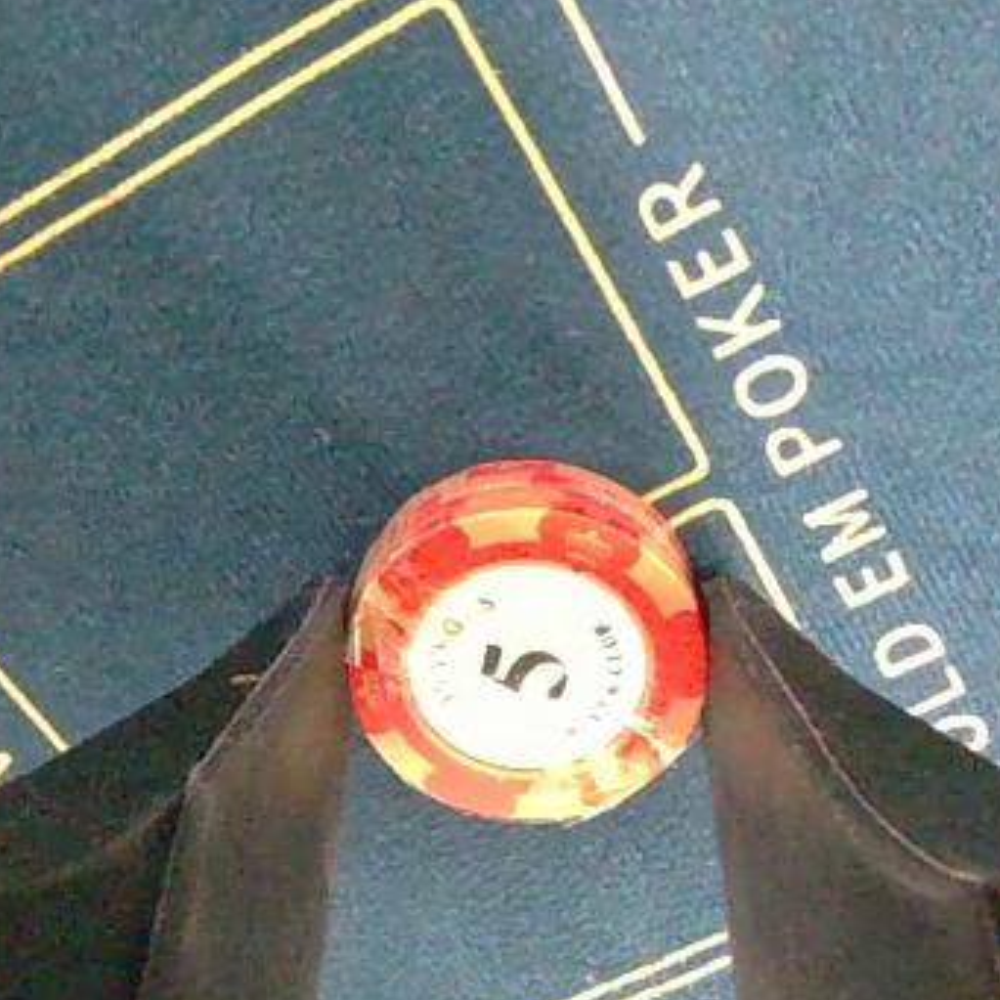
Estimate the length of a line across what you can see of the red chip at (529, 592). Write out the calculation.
Physical size: about 4.0 cm
Endpoints: (529, 461), (529, 819)
Size in pixels = 819 - 461 = 358 px
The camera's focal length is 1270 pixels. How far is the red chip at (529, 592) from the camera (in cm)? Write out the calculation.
Distance = focal length * physical size / size in pixels = 1270 * 4.0 / 358 = 14.2 cm
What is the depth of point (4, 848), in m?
0.069
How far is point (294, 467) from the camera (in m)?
0.143
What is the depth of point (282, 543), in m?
0.147
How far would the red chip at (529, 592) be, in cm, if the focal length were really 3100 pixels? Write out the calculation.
Distance = focal length * physical size / size in pixels = 3100 * 4.0 / 358 = 34.6 cm
